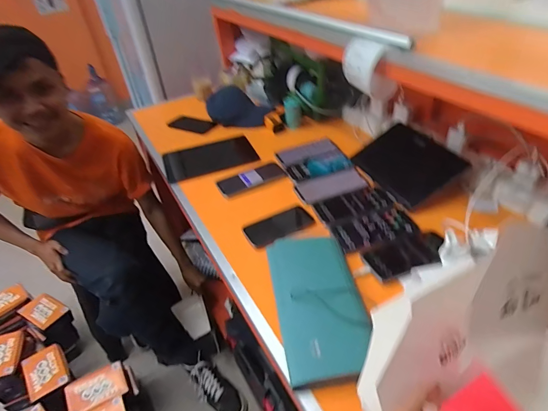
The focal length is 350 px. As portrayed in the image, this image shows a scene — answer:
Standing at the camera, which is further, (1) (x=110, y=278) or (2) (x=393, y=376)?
(1) (x=110, y=278)

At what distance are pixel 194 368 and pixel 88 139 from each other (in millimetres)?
762

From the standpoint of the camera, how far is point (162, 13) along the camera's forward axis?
1299mm

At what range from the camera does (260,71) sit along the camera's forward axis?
1.24 meters

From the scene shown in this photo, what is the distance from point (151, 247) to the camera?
4.384 feet

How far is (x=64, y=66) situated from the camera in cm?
238.2

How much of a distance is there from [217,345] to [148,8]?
4.224 ft

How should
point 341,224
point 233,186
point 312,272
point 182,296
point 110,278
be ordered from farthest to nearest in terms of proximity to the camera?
point 182,296 > point 110,278 > point 233,186 > point 341,224 > point 312,272

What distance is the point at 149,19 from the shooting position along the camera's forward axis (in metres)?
1.27

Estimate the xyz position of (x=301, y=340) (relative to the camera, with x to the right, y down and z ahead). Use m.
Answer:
(0.040, 0.196, 0.500)

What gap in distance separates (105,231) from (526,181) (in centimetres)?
122.3

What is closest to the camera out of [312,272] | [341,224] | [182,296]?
[312,272]

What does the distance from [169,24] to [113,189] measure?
68.1 centimetres

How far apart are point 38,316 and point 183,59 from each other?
1.17 metres

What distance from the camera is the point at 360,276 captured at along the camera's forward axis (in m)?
0.62

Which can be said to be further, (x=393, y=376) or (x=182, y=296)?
(x=182, y=296)

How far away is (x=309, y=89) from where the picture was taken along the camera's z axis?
1093 mm

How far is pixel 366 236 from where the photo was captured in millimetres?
692

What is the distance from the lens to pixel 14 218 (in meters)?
1.13

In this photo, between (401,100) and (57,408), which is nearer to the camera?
(401,100)

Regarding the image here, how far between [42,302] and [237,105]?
3.590 feet

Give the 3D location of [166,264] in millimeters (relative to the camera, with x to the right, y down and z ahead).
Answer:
(-430, 235, 1383)

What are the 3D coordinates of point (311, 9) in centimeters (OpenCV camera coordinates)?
(11.1, -57.2, 100.8)
